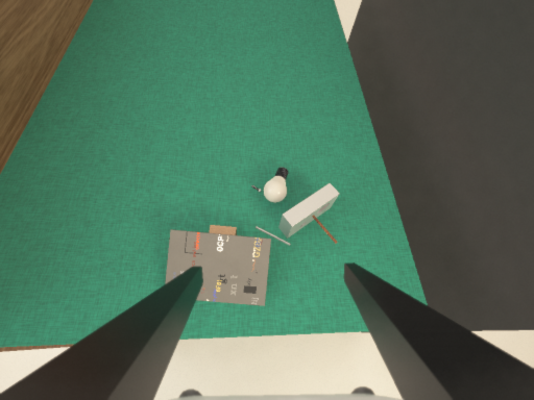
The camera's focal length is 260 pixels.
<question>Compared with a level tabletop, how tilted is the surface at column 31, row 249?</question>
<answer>0°.</answer>
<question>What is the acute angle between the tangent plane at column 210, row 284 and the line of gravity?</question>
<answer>62°.</answer>
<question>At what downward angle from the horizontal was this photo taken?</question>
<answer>62°.</answer>
